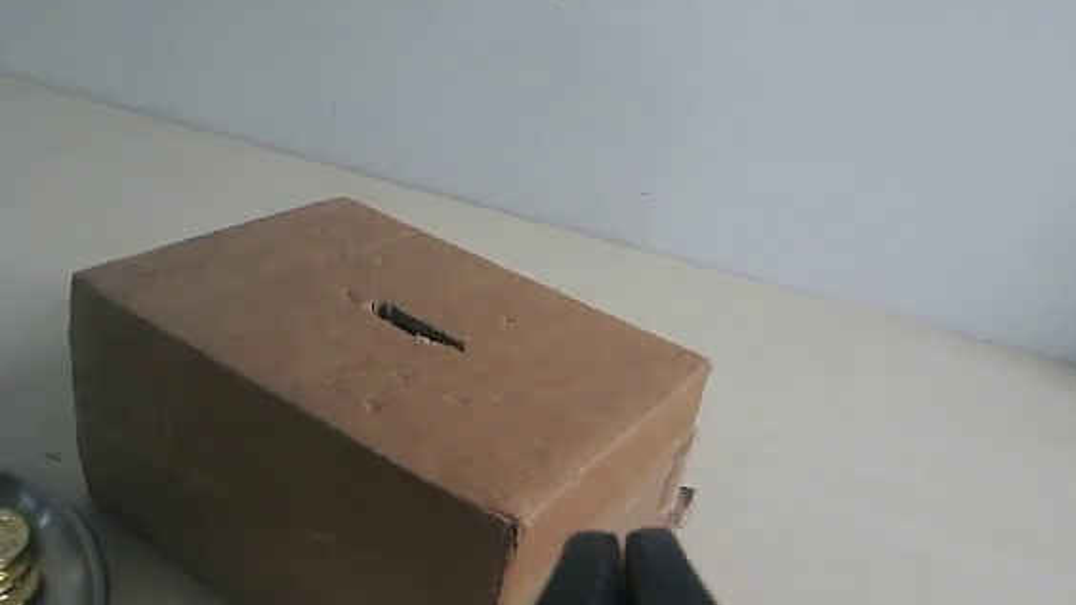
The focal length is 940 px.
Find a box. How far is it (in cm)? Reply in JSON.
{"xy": [363, 424], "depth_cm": 28.4}
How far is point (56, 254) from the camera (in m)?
0.551
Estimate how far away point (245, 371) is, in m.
0.298
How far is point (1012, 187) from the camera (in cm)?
63.3
